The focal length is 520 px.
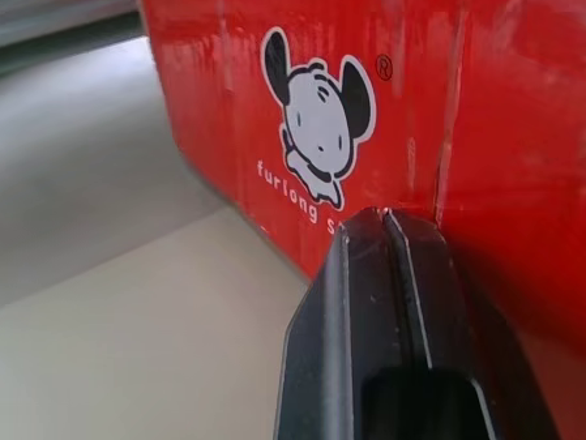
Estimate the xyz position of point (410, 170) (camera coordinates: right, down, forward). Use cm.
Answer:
(2.2, -0.9, 9.5)

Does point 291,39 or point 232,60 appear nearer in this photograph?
point 291,39

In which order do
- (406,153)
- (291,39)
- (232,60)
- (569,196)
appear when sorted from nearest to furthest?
1. (569,196)
2. (406,153)
3. (291,39)
4. (232,60)

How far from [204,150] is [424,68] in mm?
123

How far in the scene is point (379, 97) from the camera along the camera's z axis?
9.6 cm

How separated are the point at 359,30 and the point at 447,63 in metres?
0.022

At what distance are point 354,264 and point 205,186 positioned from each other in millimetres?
136

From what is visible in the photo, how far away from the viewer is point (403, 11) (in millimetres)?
84

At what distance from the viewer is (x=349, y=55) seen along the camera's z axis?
100 mm

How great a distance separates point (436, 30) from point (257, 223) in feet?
0.351

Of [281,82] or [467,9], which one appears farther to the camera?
[281,82]

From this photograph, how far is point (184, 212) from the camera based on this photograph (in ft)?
0.622

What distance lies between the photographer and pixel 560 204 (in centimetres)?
7.0

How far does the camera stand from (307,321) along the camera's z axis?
7.0cm

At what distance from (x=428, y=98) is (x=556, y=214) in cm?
2.9

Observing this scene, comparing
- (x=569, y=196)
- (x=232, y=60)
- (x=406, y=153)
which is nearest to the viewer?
(x=569, y=196)

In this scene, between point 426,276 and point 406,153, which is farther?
point 406,153

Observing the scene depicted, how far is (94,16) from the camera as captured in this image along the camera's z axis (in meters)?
0.234

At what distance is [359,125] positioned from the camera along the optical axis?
105mm

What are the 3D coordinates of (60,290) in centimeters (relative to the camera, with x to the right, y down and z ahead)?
(-7.2, 2.2, 16.6)

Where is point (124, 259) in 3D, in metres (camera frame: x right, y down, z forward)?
(-0.055, 0.013, 0.173)

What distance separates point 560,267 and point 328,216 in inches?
2.49

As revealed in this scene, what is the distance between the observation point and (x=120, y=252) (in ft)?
0.576
